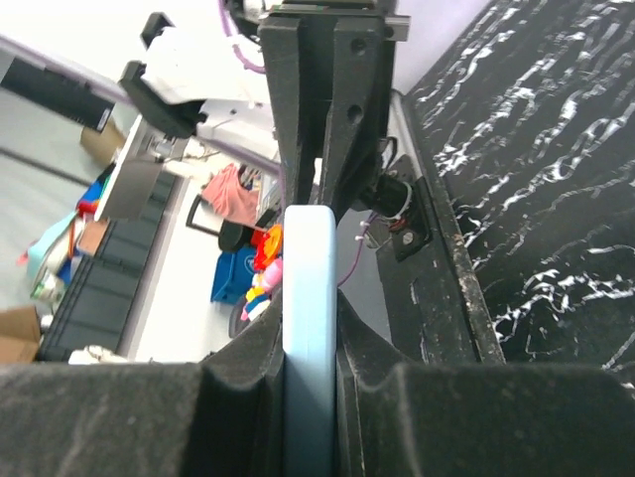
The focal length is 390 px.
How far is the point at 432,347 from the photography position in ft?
1.57

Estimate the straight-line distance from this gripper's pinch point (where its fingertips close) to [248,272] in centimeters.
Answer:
216.0

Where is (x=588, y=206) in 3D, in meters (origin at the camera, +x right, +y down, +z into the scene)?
(0.262, -0.035, 0.372)

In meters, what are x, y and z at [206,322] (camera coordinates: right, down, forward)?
(-0.659, 0.473, 2.303)

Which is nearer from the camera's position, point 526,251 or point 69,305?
point 526,251

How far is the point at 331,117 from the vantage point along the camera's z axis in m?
0.21

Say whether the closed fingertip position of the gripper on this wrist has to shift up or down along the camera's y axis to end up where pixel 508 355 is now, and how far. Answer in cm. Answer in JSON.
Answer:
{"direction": "down", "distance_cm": 9.3}

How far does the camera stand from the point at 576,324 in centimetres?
34.4

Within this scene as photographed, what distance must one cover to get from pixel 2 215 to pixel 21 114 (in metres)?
0.88

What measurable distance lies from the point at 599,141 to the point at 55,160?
325.7 centimetres

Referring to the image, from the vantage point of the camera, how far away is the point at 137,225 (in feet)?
7.95

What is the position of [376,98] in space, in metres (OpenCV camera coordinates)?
(0.033, -0.081, 0.219)

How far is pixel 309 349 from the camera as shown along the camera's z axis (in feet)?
0.28

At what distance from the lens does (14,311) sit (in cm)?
184.5

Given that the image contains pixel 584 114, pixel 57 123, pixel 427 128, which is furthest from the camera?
pixel 57 123

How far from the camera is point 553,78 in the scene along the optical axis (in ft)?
1.52

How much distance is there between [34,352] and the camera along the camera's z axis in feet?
5.86

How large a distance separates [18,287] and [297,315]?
2.75m

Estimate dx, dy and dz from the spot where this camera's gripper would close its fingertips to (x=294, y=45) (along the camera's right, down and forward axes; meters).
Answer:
(-0.011, -0.119, 0.046)

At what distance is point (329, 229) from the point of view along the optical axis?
0.09 metres

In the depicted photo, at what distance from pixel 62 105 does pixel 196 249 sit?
1716 mm

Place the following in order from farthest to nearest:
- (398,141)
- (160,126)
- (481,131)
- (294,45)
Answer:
1. (398,141)
2. (481,131)
3. (160,126)
4. (294,45)

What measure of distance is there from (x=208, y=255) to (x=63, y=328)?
900 mm

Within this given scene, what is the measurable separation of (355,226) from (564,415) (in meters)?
0.71

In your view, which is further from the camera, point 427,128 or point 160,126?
point 427,128

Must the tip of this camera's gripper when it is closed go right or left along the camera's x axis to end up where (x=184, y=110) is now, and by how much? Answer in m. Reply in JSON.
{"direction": "left", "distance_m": 0.160}

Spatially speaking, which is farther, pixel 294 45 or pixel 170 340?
pixel 170 340
